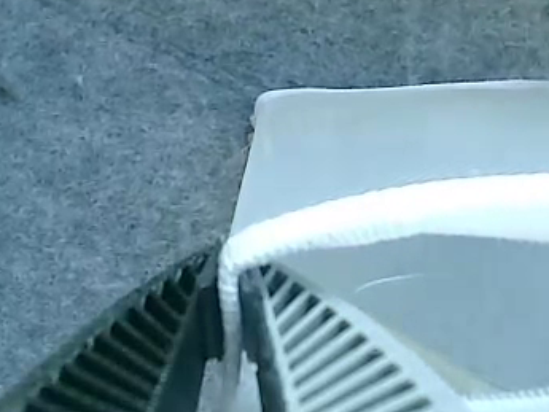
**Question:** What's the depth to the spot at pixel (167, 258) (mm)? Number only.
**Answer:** 300

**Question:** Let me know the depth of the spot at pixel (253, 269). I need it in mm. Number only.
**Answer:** 131

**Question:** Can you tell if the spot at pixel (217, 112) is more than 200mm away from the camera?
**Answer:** yes

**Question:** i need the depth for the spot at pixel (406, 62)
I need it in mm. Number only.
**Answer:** 321

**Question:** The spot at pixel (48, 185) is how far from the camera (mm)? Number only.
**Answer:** 308

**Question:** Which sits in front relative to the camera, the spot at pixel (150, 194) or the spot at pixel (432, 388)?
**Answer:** spot at pixel (432, 388)

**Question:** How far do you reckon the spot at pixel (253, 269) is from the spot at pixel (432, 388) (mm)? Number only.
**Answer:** 43

